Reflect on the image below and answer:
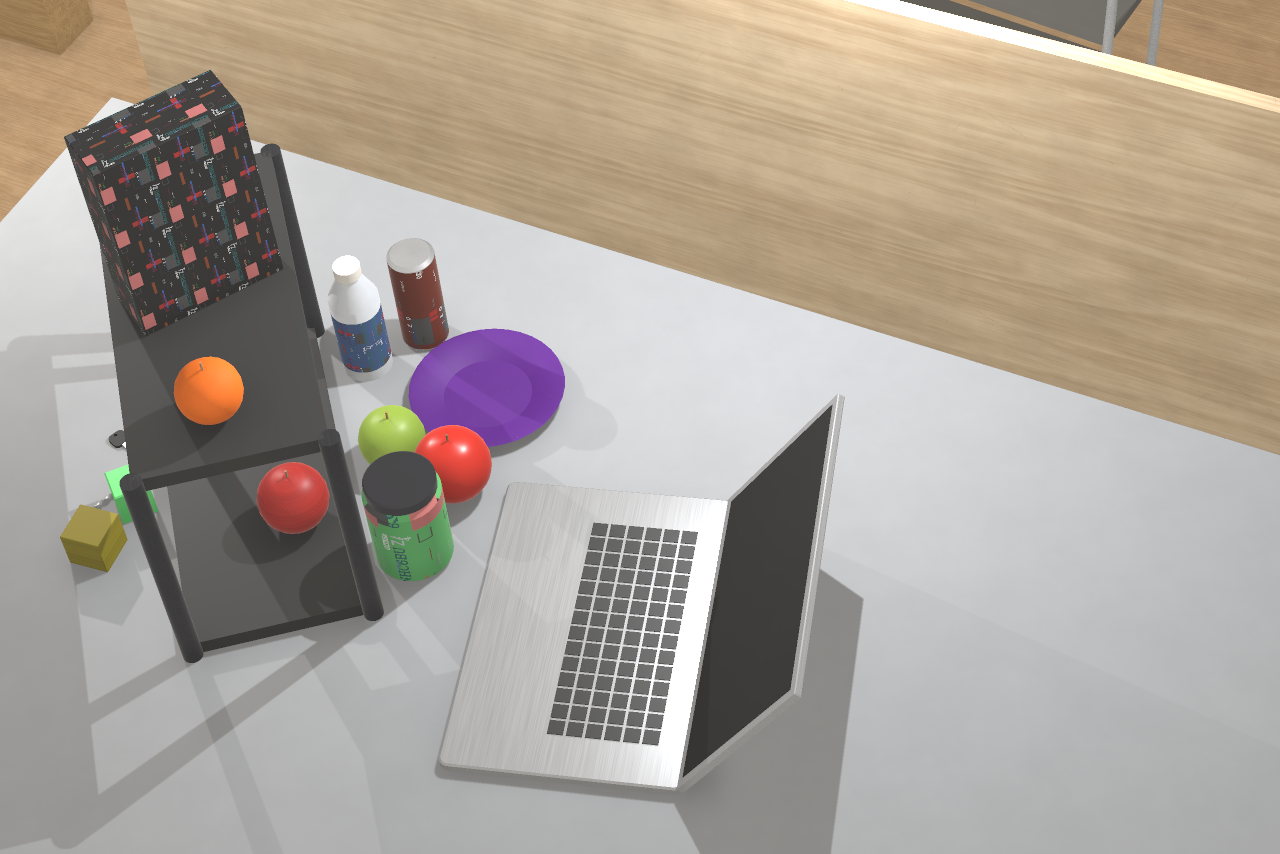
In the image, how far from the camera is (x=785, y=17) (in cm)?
251.8

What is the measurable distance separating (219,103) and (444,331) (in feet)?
1.724

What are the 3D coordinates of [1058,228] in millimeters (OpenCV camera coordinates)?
(446, -212, 2562)

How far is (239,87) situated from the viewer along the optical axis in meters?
3.036

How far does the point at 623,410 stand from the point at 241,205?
1.706 feet

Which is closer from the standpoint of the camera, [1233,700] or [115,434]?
[1233,700]

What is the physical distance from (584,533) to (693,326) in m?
0.320

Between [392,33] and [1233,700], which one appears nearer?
[1233,700]

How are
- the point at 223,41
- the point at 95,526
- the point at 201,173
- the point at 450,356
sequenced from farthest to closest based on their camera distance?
the point at 223,41 > the point at 450,356 > the point at 95,526 > the point at 201,173

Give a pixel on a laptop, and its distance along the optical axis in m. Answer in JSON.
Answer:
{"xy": [643, 625], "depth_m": 2.435}

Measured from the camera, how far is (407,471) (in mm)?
2439

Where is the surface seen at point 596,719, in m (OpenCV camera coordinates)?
(-0.043, 0.288, 2.365)

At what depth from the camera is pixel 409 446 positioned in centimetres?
256.1

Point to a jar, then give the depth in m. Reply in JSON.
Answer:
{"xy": [407, 516], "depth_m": 2.422}

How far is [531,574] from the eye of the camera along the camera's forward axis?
2.486 m

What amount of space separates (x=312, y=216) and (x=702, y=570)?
720 mm

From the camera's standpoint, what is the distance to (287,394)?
2306 mm

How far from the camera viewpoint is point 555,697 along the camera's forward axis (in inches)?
93.89

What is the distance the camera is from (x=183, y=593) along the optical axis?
2493 mm
